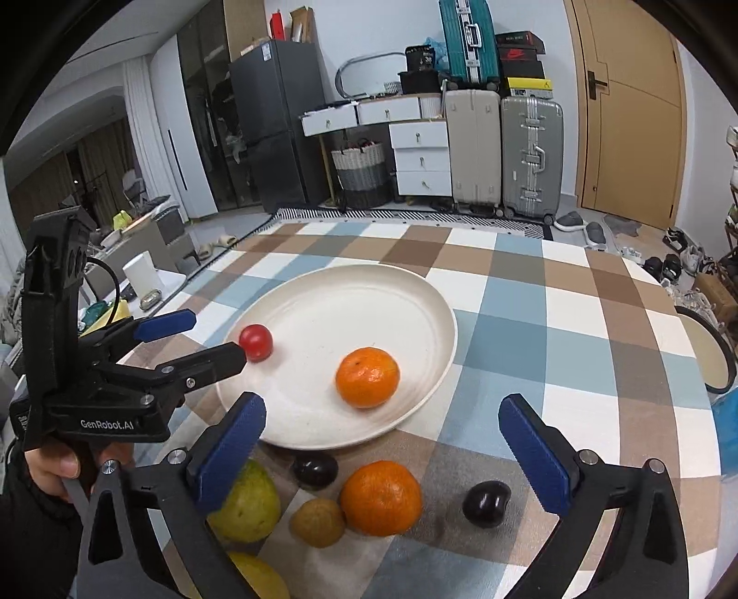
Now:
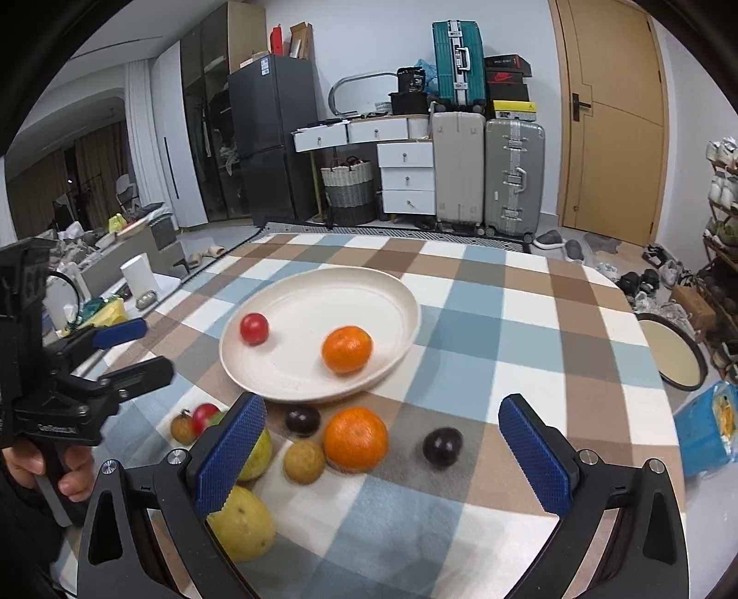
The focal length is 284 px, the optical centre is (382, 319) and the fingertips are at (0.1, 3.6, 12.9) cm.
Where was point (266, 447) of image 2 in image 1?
[273, 500]
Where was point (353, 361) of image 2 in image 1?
[376, 395]
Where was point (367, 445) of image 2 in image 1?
[396, 504]
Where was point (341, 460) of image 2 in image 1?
[364, 520]
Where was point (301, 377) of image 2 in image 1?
[312, 407]
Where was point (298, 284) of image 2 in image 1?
[306, 286]
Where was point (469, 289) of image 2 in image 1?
[506, 287]
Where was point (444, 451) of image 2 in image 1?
[490, 512]
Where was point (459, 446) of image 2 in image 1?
[506, 502]
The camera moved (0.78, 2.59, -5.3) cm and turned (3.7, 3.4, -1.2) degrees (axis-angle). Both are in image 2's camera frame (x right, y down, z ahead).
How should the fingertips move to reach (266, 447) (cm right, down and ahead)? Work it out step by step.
In image 1: (273, 500)
Lens distortion: too large to triangulate
Depth by eye: about 16.6 cm
Right of the camera: about -7.8 cm
Down from the camera: about 8.6 cm
Offset = (right, down, depth) - fingertips = (-7.8, 8.6, 16.6) - (0.1, 3.6, 12.9) = (-7.9, 5.0, 3.7) cm
If I closed now, would that point be between the fingertips? no
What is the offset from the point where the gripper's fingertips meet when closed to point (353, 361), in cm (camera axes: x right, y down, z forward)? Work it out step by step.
In image 1: (376, 395)
Lens distortion: small
Corrected for the turn = (376, 395) rotated by (-3.7, -3.4, 1.2) degrees = (357, 415)
Disparity in y = 415 - 361 = 54 px
Pixels from centre = 415 - 319 = 96 px
Depth = (focal length * move down - pixels from centre * move ahead) / disparity = (284 * 2.59 - 96 * (-5.3)) / 54 = (735.56 - (-508.8)) / 54 = 1244.36 / 54 = 23.0 cm
Right of the camera = (x - centre x) * depth / focal length = (353 - 382) * 23.0 / 284 = -2.3 cm
Down from the camera = (y - centre y) * depth / focal length = (361 - 319) * 23.0 / 284 = 3.4 cm
Offset = (right, down, depth) - fingertips = (-2.3, 3.4, 23.0) - (0.1, 3.6, 12.9) = (-2.4, -0.2, 10.1) cm
If I closed now, would that point be between the fingertips? no
